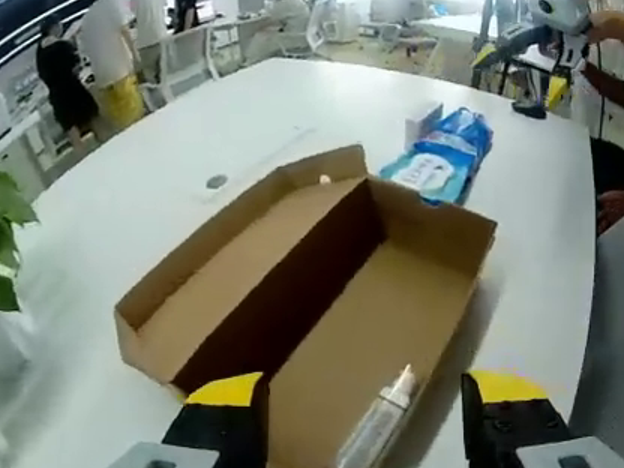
From the viewpoint of this photo, the spot at <366, 80> is 846 millimetres away.
Of the spot at <132, 119> and the spot at <582, 51>, the one sitting further away is the spot at <132, 119>.
The camera sees the spot at <531, 152> at a depth of 510 millimetres.
